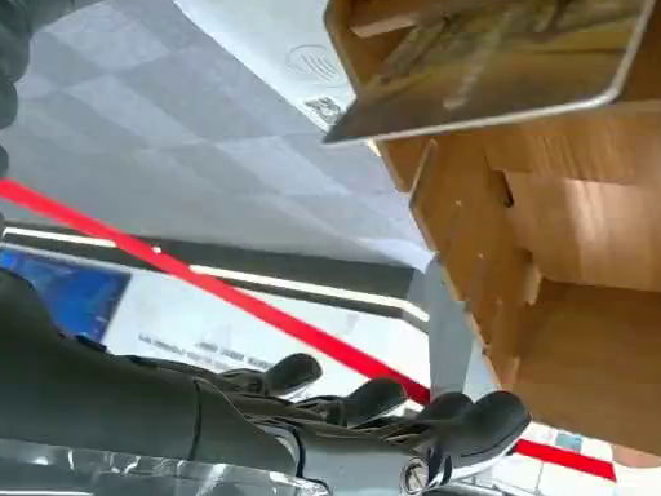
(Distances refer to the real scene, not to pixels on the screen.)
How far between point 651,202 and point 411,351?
3.338 m

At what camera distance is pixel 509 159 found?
0.623ft

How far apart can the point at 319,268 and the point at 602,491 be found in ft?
7.474

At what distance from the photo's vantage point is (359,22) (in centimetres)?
14.1

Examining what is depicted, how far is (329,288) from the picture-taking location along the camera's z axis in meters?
3.733

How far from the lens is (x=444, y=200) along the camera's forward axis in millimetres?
186

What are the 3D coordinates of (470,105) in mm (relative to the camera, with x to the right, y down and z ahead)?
(22, -23, 88)

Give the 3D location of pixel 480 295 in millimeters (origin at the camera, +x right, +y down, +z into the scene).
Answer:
(57, 18, 206)

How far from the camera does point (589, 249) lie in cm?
20.6

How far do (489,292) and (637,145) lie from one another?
0.272 ft

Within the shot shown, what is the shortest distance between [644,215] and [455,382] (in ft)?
3.871

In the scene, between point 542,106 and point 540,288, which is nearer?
point 542,106

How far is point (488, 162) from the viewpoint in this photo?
19.9cm

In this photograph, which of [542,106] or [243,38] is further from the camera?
[243,38]

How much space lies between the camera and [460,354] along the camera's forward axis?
4.324 feet

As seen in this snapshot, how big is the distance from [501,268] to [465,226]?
32 millimetres

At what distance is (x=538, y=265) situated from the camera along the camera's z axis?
0.754ft

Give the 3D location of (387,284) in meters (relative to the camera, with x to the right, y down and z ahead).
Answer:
(0.373, 0.236, 3.544)

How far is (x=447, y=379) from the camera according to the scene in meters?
1.312

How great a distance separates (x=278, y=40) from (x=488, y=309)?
13.7 cm
